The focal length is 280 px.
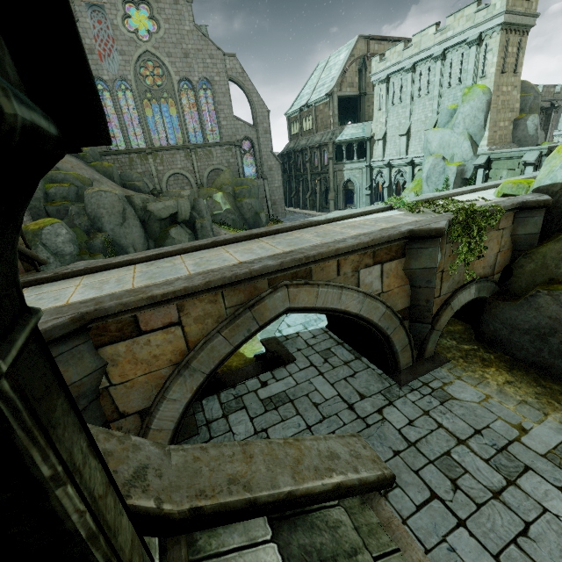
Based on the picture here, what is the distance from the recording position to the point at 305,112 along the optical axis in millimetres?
41438

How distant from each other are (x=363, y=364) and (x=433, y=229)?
5.30 m

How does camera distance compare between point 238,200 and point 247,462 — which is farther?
point 238,200

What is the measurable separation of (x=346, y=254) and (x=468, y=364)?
6499 mm

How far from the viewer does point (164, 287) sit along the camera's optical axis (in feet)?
18.2

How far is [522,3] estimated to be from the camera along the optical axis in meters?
20.8

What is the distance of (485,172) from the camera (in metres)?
23.5

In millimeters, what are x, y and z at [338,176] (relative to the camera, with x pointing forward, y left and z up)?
(37312, -7637, 13817)

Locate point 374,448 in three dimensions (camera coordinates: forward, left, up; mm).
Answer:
(7273, -2421, -4330)

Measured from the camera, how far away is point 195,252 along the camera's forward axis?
350 inches

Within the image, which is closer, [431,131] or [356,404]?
[356,404]

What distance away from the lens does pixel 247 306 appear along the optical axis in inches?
246

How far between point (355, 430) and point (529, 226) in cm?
923

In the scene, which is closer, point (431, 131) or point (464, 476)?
point (464, 476)

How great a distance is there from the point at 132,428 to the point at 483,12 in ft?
111

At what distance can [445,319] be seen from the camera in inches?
378

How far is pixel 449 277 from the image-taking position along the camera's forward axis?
9.25m

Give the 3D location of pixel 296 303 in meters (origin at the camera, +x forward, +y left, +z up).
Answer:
(6.79, -0.37, -0.54)

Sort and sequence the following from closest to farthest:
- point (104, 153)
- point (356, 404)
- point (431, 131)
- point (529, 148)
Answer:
point (356, 404), point (529, 148), point (431, 131), point (104, 153)

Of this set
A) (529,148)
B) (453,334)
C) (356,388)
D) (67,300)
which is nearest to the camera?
(67,300)

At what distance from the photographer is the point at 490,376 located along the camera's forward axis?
357 inches

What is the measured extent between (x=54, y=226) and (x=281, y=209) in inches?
1148

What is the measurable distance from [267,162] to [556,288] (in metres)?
36.0
